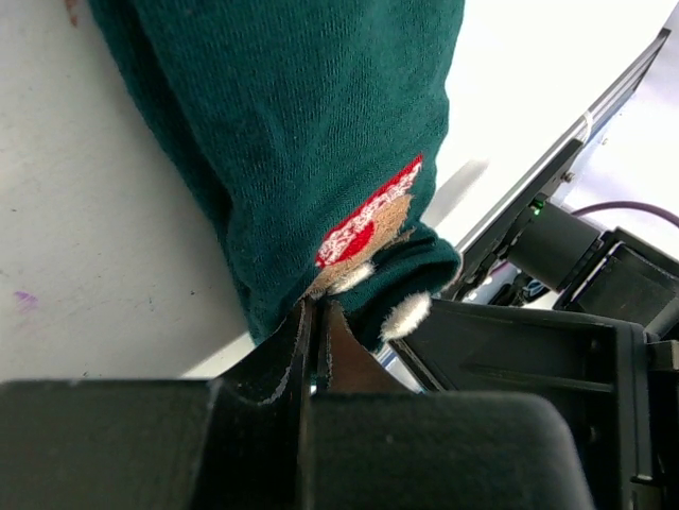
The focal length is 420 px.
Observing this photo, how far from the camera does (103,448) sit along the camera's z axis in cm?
3.0

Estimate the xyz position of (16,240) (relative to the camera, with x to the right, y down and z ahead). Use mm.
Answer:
(-50, -3, 64)

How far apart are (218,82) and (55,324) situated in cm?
5.5

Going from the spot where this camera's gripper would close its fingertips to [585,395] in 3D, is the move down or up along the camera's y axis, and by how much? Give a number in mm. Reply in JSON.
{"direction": "down", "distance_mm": 31}

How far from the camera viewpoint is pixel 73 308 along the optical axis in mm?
80

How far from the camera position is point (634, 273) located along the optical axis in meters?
0.29

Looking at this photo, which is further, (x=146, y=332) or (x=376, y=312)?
(x=376, y=312)

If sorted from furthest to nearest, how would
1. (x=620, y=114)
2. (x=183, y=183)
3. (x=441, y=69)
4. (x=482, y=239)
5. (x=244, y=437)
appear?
(x=620, y=114) > (x=482, y=239) > (x=441, y=69) > (x=183, y=183) > (x=244, y=437)

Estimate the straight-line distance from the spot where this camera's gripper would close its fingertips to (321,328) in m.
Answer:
0.04

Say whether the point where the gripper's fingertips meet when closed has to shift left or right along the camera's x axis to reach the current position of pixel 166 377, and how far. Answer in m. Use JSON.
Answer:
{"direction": "left", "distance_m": 0.043}

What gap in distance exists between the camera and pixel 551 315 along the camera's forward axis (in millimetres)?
151

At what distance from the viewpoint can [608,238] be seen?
32.3 centimetres

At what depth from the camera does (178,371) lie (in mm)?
121

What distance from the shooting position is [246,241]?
9.5cm

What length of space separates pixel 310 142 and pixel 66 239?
0.05m

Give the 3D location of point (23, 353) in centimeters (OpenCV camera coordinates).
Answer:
(-5.9, 1.8, 7.7)

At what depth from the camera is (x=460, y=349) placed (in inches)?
5.97

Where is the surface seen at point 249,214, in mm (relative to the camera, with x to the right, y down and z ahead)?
(-19, -9, 88)

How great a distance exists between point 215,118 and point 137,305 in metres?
0.05

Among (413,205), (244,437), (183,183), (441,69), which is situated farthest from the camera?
(413,205)

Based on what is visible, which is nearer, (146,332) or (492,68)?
(146,332)

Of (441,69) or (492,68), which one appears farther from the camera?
(492,68)

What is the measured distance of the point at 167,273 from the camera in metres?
0.09

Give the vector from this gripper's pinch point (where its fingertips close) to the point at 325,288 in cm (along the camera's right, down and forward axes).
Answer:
(0.2, -0.7, -0.9)

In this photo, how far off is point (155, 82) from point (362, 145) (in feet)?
0.16

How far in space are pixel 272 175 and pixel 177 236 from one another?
25 mm

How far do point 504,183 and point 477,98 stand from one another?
141 millimetres
